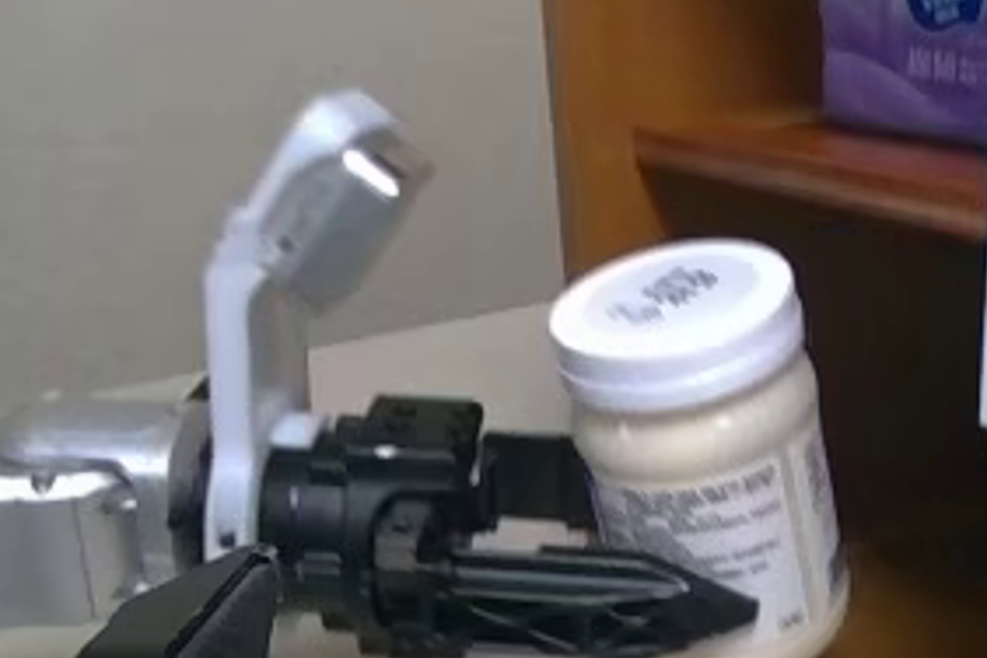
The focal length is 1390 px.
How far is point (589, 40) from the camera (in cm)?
37.8
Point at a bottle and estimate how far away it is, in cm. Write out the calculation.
Location: (680, 358)
Edge pixels: (597, 491), (819, 441)
Span in pixels = sqrt((819 - 597)**2 + (491 - 441)**2) = 228 px
Real span ~ 5.2 cm
Depth = focal length * real span / span in pixels = 1390 * 5.2 / 228 = 31.7 cm
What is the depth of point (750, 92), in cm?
39.8
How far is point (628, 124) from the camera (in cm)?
38.9
